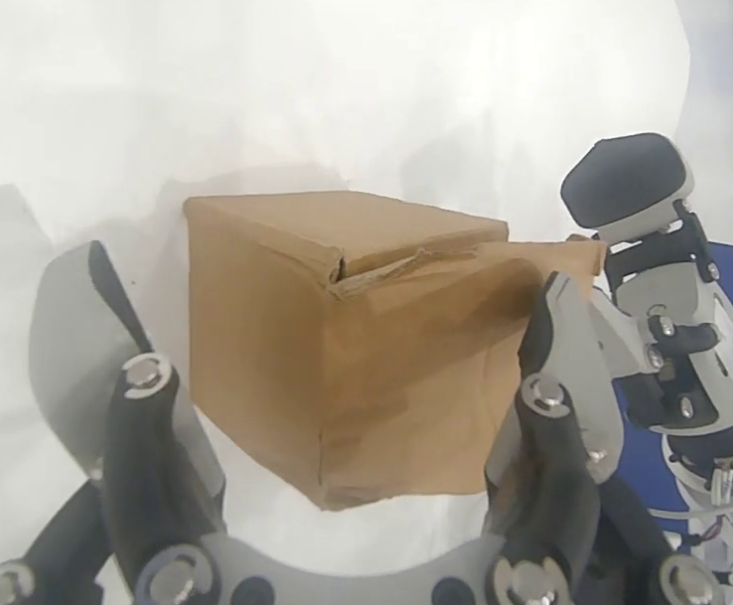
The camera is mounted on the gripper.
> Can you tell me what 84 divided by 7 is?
12
> distance from camera to the spot at pixel 259,75? (in cm)
17.0
> What's the as-the-crow-flies distance from the carton at 349,334 to the spot at pixel 382,49? (in cm)
15.5
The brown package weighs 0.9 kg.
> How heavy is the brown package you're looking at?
0.9 kg
> Checking: how far is the carton at 349,334 from my camera right now? (in cm)
11.4
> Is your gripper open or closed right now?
Open
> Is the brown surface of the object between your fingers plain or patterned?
Plain
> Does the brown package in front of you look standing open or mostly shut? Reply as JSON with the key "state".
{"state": "mostly shut"}
> what depth is the spot at pixel 367,68 at
(in cm)
20.5
